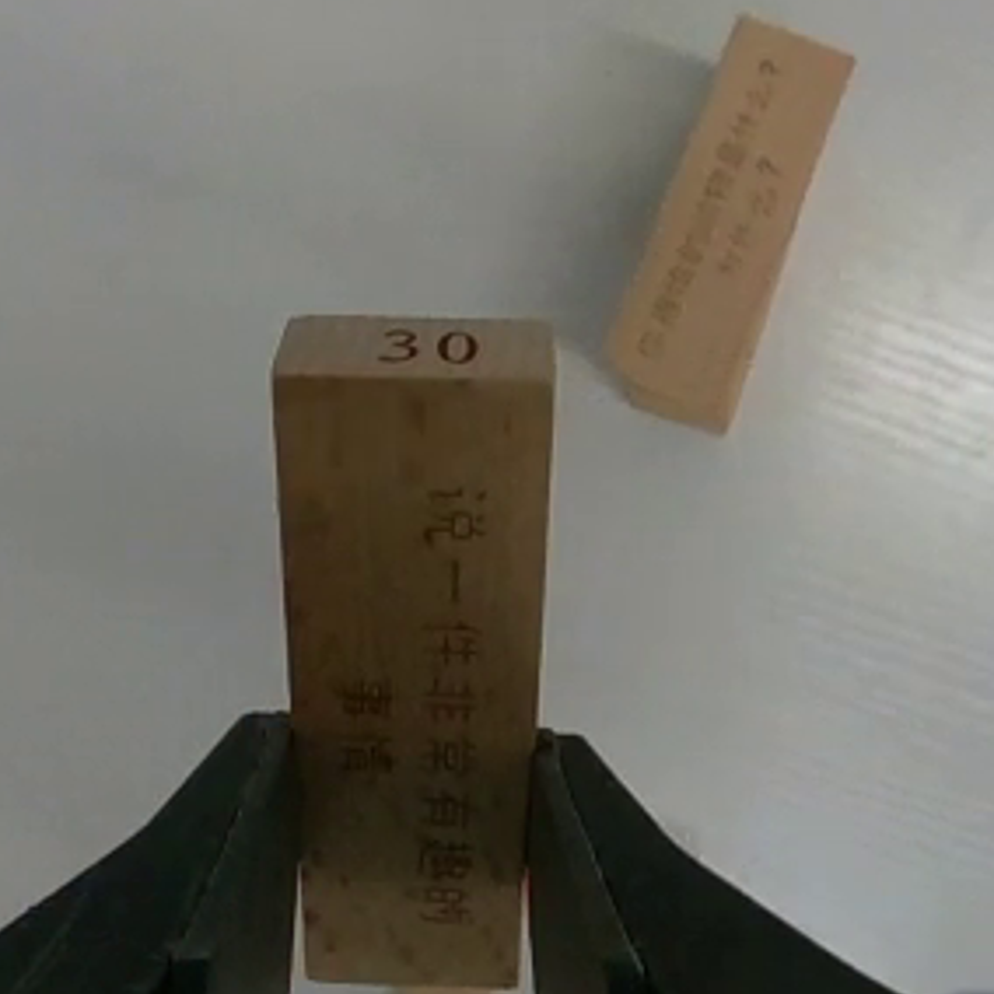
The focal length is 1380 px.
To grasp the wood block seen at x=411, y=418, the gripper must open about 23 mm.
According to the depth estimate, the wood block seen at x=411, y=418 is 114 mm from the camera.
